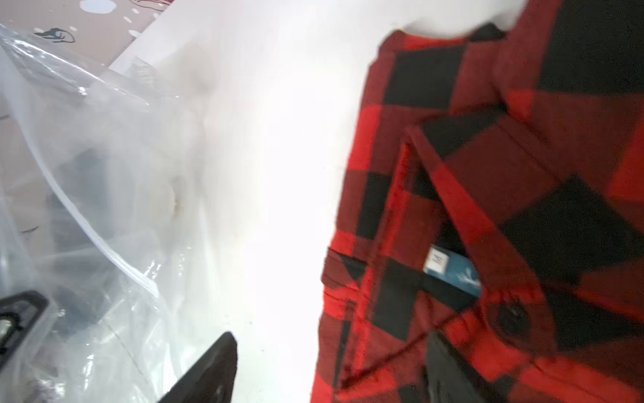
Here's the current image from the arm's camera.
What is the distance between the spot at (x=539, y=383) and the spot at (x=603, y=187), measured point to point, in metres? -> About 0.084 metres.
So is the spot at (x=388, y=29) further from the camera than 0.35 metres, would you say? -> nope
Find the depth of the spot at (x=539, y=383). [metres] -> Maybe 0.109 metres.
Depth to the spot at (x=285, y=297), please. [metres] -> That's 0.217 metres.
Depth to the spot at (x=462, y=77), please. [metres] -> Close to 0.138 metres.
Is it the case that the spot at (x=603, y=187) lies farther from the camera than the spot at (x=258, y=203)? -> nope
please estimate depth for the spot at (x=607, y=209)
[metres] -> The spot at (x=607, y=209) sits about 0.102 metres away.
